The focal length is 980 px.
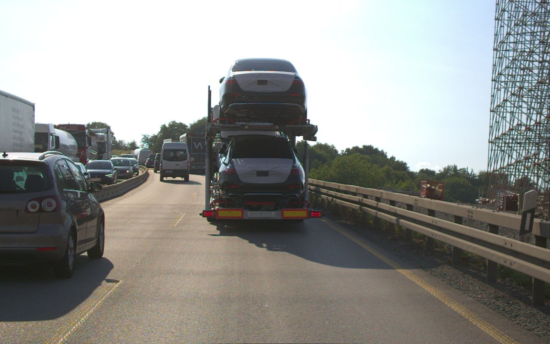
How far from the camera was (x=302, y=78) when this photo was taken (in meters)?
20.2

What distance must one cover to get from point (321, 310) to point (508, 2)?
5705cm

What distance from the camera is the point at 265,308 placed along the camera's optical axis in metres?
10.2

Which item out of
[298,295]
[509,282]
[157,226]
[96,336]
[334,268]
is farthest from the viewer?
[157,226]

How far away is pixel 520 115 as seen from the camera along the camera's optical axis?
5584 centimetres

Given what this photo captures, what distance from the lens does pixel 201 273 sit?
516 inches

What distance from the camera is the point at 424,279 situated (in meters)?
12.5

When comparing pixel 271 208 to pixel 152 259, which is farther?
pixel 271 208

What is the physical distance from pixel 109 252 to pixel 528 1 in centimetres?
4819

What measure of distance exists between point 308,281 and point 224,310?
9.22 ft

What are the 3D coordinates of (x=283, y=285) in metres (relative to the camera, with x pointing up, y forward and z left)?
(-1.40, 11.86, -0.13)

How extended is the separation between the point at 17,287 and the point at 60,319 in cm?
248

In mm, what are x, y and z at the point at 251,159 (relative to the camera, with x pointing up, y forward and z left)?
(180, 20488, 464)

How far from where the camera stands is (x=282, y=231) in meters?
21.1

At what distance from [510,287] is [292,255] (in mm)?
4565

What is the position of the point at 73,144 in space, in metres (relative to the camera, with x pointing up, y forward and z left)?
(1.31, 54.00, 10.98)

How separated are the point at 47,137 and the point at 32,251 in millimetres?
39977

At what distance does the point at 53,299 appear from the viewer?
10.4m

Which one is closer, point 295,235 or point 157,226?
point 295,235

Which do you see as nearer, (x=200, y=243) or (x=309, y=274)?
(x=309, y=274)

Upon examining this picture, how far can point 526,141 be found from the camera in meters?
53.4

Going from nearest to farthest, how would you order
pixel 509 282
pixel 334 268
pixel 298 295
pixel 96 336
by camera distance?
pixel 96 336
pixel 298 295
pixel 509 282
pixel 334 268

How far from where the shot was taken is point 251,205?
21.8 metres
